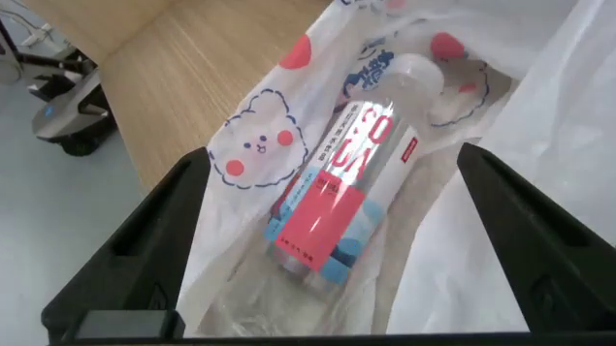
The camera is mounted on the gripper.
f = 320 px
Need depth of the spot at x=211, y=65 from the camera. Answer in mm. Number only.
351
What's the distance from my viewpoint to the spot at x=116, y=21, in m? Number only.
0.425
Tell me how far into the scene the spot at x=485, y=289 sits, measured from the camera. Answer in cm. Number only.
12.0
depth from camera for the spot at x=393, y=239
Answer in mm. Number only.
193
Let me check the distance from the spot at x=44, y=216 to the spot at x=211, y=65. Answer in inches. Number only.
55.5
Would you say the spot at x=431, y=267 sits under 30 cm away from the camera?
yep
